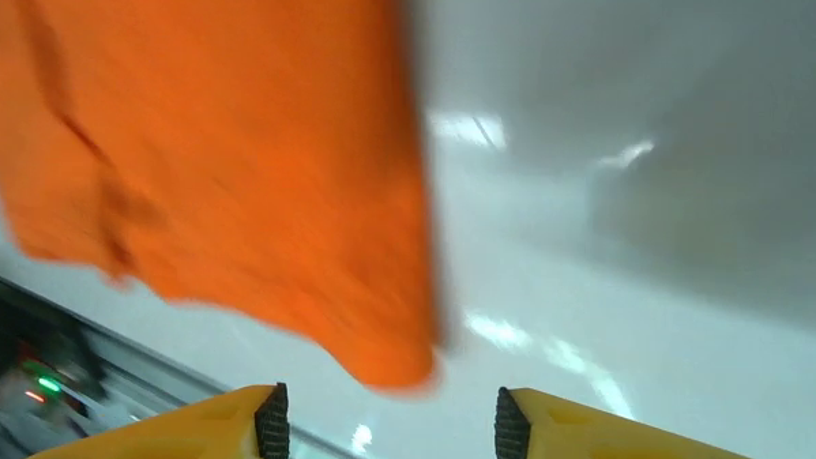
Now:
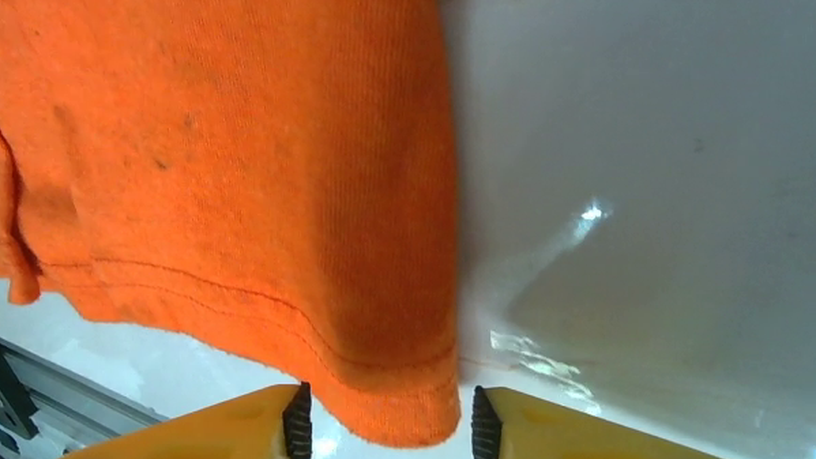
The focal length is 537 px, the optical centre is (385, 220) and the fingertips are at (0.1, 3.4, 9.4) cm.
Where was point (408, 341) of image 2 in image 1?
[392, 313]
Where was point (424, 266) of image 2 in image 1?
[404, 262]
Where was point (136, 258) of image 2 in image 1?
[206, 254]
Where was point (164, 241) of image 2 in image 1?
[224, 239]
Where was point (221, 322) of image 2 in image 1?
[266, 300]
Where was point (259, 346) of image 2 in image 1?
[294, 320]
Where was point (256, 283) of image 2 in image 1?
[291, 272]
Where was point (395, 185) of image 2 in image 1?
[378, 203]
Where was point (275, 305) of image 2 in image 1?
[305, 288]
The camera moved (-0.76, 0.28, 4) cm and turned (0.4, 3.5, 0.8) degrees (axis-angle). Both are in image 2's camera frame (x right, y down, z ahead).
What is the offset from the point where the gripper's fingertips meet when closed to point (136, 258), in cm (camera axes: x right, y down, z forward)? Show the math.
Same point in image 1: (206, 254)
Lens distortion: small
Without the rotation = (206, 254) rotated by (-0.4, -3.5, -0.8) degrees = (169, 261)
Parallax in x = 169 - 136 = 33 px
Pixels from centre = 169 - 385 = -216 px
Depth = (focal length * move right - pixels from centre * move ahead) / parallax = (537 * (-0.76) - (-216) * 4) / 33 = (-408.12 - (-864)) / 33 = 455.88 / 33 = 13.8 cm
Right of the camera = (x - centre x) * depth / focal length = (136 - 385) * 13.8 / 537 = -6.4 cm
Down from the camera = (y - centre y) * depth / focal length = (258 - 220) * 13.8 / 537 = 1.0 cm
From the fingertips = (right, down, depth) - fingertips = (-6.4, 1.0, 13.8) - (0.1, 3.4, 9.4) = (-6.5, -2.4, 4.4) cm
Between the fingers? no
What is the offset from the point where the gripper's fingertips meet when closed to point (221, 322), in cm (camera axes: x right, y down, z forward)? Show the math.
Same point in image 1: (266, 300)
Lens distortion: small
Without the rotation = (266, 300) rotated by (-0.4, -3.5, -0.8) degrees = (232, 307)
Parallax in y = 307 - 322 = -15 px
Pixels from centre = 307 - 220 = 87 px
Depth = (focal length * move down - pixels from centre * move ahead) / parallax = (537 * 0.28 - 87 * 4) / (-15) = (150.36 - 348) / (-15) = -197.64 / (-15) = 13.2 cm
Right of the camera = (x - centre x) * depth / focal length = (221 - 385) * 13.2 / 537 = -4.0 cm
Down from the camera = (y - centre y) * depth / focal length = (322 - 220) * 13.2 / 537 = 2.5 cm
From the fingertips = (right, down, depth) - fingertips = (-4.0, 2.5, 13.2) - (0.1, 3.4, 9.4) = (-4.1, -0.9, 3.8) cm
Between the fingers? no
